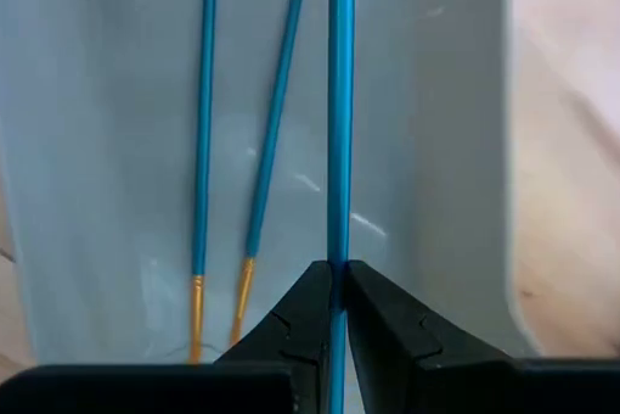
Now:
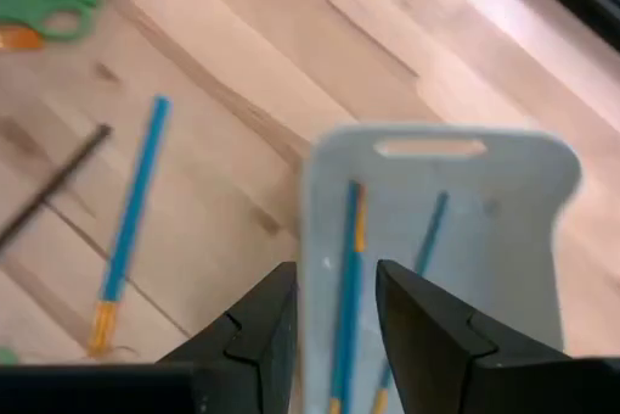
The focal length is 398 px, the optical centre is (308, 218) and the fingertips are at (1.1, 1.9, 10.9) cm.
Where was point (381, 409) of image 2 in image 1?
[247, 285]
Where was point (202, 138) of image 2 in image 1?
out of view
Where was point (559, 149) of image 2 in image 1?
out of view
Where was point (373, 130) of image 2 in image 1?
out of view
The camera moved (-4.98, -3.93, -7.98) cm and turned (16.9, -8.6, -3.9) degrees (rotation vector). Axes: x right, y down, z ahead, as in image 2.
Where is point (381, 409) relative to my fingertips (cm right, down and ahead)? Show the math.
Match in image 1: (247, 285)
Lens distortion: small
Corrected for the turn = (247, 285) rotated by (-16.9, 8.6, 3.9) degrees = (296, 412)
Shift in x = 296 - 381 = -85 px
Pixels from centre = 296 - 308 = -12 px
Depth = (focal length * move right - pixels from centre * move ahead) / shift = (398 * (-4.98) - (-12) * (-7.98)) / (-85) = (-1982.04 - 95.76) / (-85) = -2077.8 / (-85) = 24.4 cm
Right of the camera = (x - centre x) * depth / focal length = (381 - 308) * 24.4 / 398 = 4.5 cm
Down from the camera = (y - centre y) * depth / focal length = (409 - 218) * 24.4 / 398 = 11.7 cm
Offset = (right, down, depth) - fingertips = (4.5, 11.7, 24.4) - (1.1, 1.9, 10.9) = (3.4, 9.8, 13.5) cm
Between the fingers? no
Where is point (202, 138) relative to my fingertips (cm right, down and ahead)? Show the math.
Match in image 1: out of view, so can't triangulate
Depth ≈ 25.7 cm
Right of the camera = (x - centre x) * depth / focal length = (202 - 308) * 25.7 / 398 = -6.8 cm
Down from the camera = (y - centre y) * depth / focal length = (138 - 218) * 25.7 / 398 = -5.2 cm
Offset = (right, down, depth) - fingertips = (-6.8, -5.2, 25.7) - (1.1, 1.9, 10.9) = (-7.9, -7.1, 14.8) cm
Between the fingers? no
